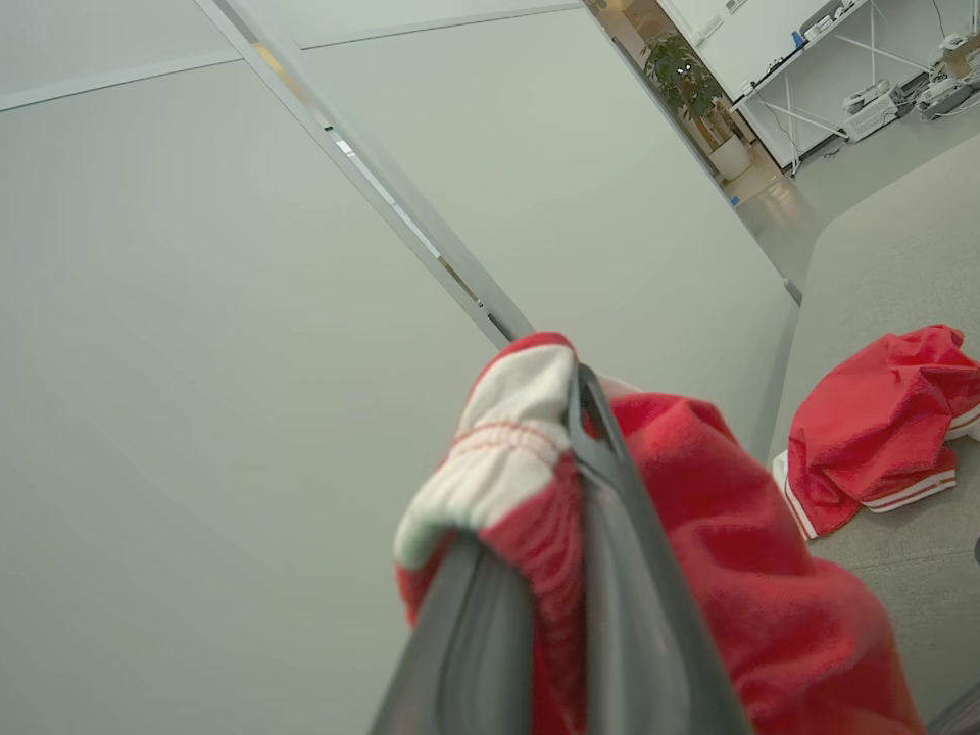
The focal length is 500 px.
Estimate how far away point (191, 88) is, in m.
0.629
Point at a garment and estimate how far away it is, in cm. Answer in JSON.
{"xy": [904, 399], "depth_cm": 43.3}
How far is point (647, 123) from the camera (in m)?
1.352
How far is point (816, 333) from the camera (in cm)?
83.1
